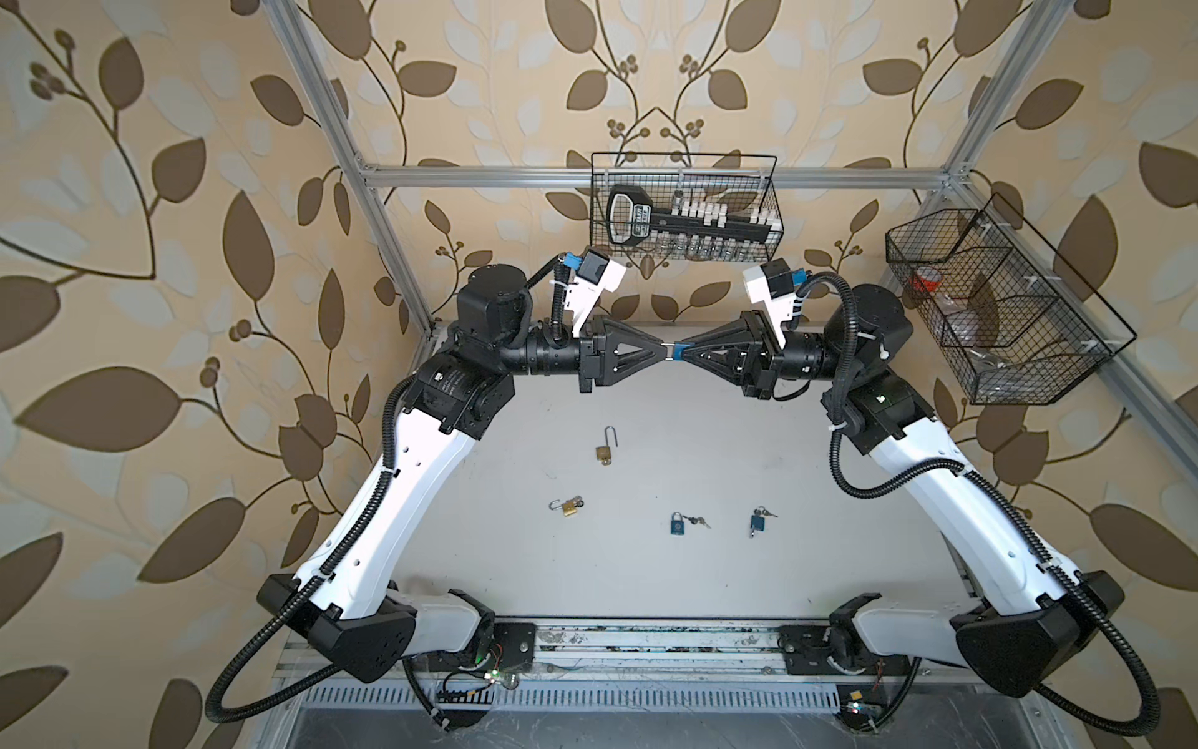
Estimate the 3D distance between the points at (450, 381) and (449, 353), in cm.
5.4
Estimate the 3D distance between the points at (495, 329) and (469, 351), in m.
0.042
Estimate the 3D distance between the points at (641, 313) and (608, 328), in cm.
76.3
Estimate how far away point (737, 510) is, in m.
0.909
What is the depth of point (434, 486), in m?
0.435
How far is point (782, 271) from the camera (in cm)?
46.8
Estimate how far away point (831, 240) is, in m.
1.071
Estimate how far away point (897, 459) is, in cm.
47.0
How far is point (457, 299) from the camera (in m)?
0.431
